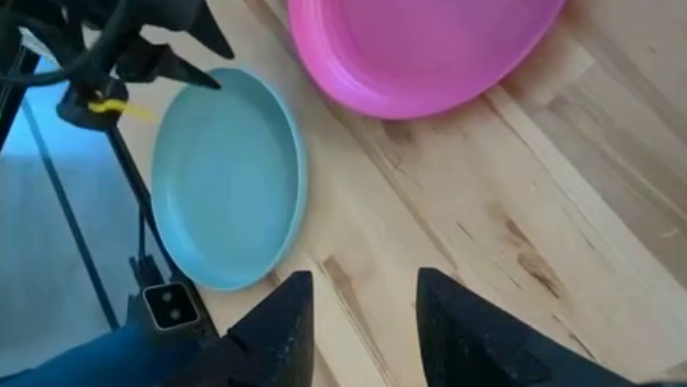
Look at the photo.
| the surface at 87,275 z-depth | 229.9 centimeters |
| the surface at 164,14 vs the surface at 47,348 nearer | the surface at 164,14 |
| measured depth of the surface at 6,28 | 24.0 centimeters |
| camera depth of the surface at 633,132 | 26.0 centimeters |
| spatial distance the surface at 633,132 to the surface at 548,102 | 4.6 centimeters |
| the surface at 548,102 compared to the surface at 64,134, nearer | the surface at 548,102 |
